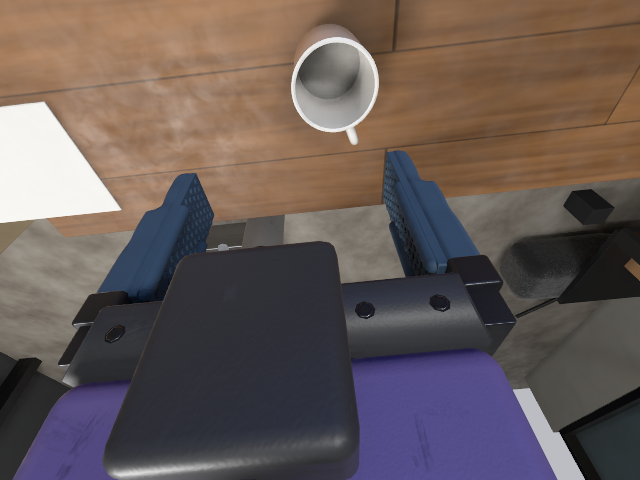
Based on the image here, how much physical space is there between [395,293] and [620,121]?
1.980 ft

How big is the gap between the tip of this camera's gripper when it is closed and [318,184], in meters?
0.343

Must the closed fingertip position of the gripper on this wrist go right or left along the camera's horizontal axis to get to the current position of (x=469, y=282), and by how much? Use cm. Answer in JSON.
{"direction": "right", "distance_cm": 5.6}

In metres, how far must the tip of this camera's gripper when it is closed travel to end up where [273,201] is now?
0.364

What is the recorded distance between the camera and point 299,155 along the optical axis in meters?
0.453

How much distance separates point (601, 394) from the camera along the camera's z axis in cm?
240.7

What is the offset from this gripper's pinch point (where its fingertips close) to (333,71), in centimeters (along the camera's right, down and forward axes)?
(3.1, -18.4, 21.4)

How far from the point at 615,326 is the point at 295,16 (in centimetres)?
310.7

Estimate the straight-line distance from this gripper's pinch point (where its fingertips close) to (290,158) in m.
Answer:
0.318

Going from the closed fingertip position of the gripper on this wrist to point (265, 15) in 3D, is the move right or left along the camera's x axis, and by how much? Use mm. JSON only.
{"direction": "left", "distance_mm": 48}

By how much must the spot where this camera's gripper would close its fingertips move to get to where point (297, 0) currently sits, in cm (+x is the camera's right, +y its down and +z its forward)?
(-1.1, -23.6, 16.8)

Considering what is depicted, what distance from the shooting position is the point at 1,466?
2.284m

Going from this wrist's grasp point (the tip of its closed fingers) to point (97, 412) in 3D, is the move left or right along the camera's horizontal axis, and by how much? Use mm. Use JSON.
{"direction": "left", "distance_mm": 30}

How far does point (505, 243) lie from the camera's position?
1.775 m

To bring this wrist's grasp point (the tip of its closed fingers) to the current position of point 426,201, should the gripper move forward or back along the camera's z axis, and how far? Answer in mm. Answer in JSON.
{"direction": "back", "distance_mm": 43}

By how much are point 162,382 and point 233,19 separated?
1.330 ft

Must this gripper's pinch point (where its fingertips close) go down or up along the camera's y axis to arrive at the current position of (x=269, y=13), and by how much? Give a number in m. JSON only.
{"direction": "up", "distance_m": 0.227}

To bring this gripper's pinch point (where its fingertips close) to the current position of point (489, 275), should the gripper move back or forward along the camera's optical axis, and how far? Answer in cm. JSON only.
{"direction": "back", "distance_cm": 7.2}

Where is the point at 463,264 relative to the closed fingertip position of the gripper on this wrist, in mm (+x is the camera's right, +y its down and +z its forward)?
(56, 36, -68)

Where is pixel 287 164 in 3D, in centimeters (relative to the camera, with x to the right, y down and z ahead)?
(-5.2, -12.0, 46.2)
